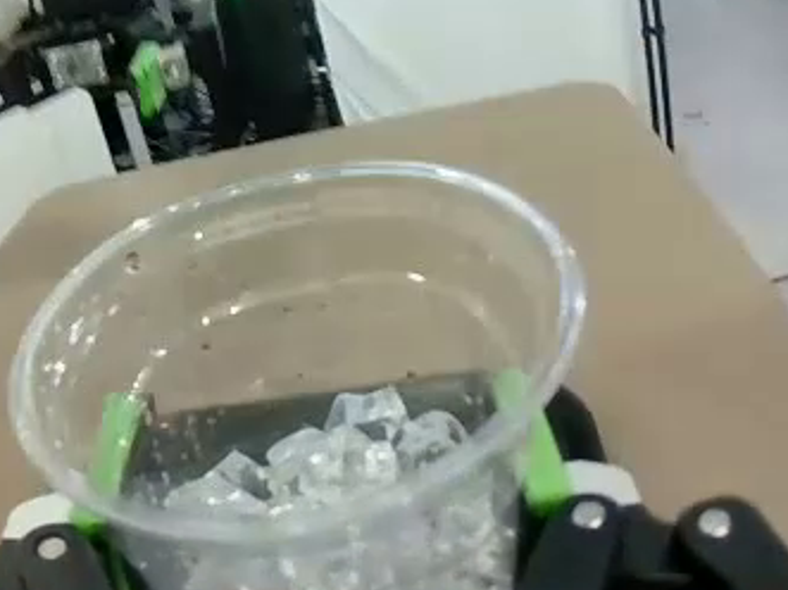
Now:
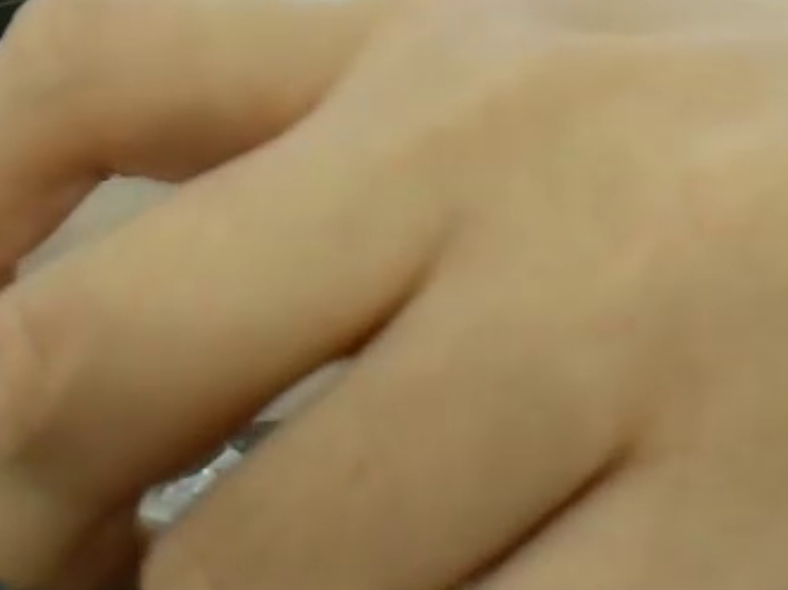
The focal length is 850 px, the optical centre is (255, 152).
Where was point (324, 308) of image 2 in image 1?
moved
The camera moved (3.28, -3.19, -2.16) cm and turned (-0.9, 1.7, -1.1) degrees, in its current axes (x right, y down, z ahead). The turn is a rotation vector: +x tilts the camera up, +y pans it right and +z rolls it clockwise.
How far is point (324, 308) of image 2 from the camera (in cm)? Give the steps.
In image 1: it moved, so can't triangulate
Depth by eye ~ 7.5 cm
